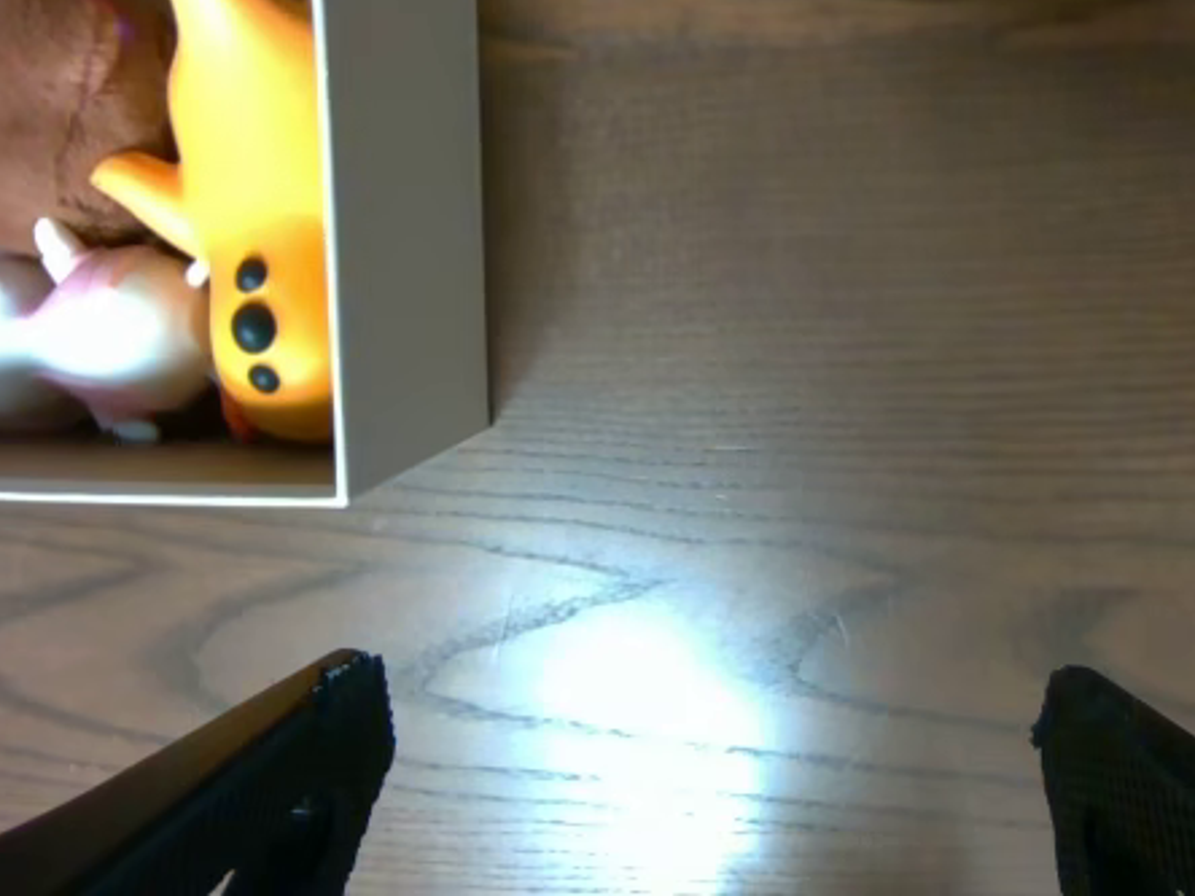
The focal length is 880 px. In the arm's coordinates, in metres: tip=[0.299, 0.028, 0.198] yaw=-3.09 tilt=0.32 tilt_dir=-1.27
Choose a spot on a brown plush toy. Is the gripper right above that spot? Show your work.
Brown plush toy: at (6, 63)
Going straight down, the gripper lands at: (762, 439)
Gap right in the picture ~ -0.197 m
Gap up in the picture ~ 0.108 m
Picture right, in the arm's axes = (cos(yaw), sin(yaw)) = (cos(-3.09), sin(-3.09)) = (-0.999, -0.052)
Picture up, in the arm's axes = (-sin(yaw), cos(yaw)) = (0.052, -0.999)
Move = gap right * picture right + gap up * picture up = -0.197 * (-0.999, -0.052) + 0.108 * (0.052, -0.999) = (0.202, -0.098) m
New position = tip + move = (0.299, 0.028) + (0.202, -0.098) = (0.501, -0.070) m
Length of the move = sqrt(0.202**2 + (-0.098)**2) = 0.225 m
Lined up (within 0.02 m)? 0.225 >= 0.02, so no
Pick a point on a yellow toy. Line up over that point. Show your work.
Yellow toy: at (227, 205)
Going straight down, the gripper lands at: (762, 439)
Gap right in the picture ~ -0.147 m
Gap up in the picture ~ 0.074 m
Picture right, in the arm's axes = (cos(yaw), sin(yaw)) = (cos(-3.09), sin(-3.09)) = (-0.999, -0.052)
Picture up, in the arm's axes = (-sin(yaw), cos(yaw)) = (0.052, -0.999)
Move = gap right * picture right + gap up * picture up = -0.147 * (-0.999, -0.052) + 0.074 * (0.052, -0.999) = (0.151, -0.066) m
New position = tip + move = (0.299, 0.028) + (0.151, -0.066) = (0.450, -0.038) m
Length of the move = sqrt(0.151**2 + (-0.066)**2) = 0.165 m
Lined up to begin with (within 0.02 m)? 0.165 >= 0.02, so no
